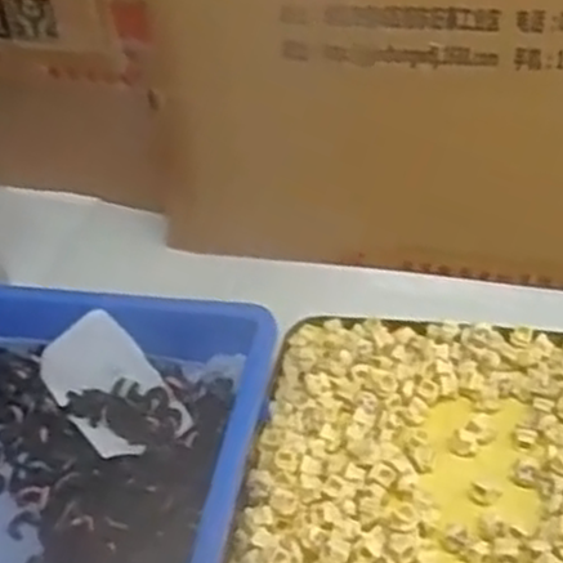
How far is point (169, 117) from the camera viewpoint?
658 millimetres

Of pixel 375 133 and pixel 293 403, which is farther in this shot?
pixel 375 133

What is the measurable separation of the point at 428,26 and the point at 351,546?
0.32 m

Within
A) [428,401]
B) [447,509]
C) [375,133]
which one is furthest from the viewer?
[375,133]

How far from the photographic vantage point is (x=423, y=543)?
50.7 centimetres

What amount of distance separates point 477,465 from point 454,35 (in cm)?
26.6

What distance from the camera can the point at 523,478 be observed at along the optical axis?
0.54 meters

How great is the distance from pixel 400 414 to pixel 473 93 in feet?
0.70

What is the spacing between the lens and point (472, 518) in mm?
516

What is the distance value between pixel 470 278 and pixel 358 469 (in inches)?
8.02

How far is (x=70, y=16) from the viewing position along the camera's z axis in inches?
25.11

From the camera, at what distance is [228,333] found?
0.60m

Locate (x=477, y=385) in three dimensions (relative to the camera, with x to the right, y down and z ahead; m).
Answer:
(0.122, 0.065, 0.583)

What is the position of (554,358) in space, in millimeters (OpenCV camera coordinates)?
(173, 49, 587)

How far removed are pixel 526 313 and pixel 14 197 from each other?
405mm

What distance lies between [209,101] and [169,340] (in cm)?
16.9

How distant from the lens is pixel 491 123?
0.61 metres

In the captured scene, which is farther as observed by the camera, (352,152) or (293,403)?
(352,152)

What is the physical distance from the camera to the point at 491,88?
1.972 feet

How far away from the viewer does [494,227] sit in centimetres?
66.0

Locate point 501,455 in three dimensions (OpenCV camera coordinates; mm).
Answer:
(130, 102, 549)

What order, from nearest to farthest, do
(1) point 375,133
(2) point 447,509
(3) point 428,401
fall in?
(2) point 447,509 → (3) point 428,401 → (1) point 375,133
